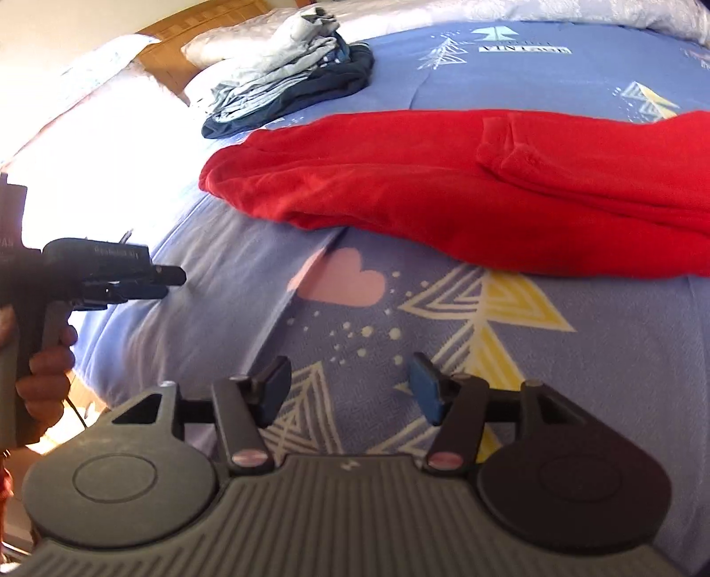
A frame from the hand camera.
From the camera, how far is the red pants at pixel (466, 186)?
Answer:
Maybe 19.4 centimeters.
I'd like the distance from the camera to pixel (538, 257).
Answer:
It's 17.1 centimeters away.
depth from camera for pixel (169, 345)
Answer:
It's about 26.3 centimeters away.
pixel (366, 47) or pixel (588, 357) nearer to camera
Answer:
That would be pixel (588, 357).
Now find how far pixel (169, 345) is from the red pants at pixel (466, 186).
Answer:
Close to 27.0 centimeters.
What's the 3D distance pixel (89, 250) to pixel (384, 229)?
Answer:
They're about 21.6 centimeters apart.
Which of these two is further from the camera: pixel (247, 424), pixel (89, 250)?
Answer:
Pixel (89, 250), by depth.
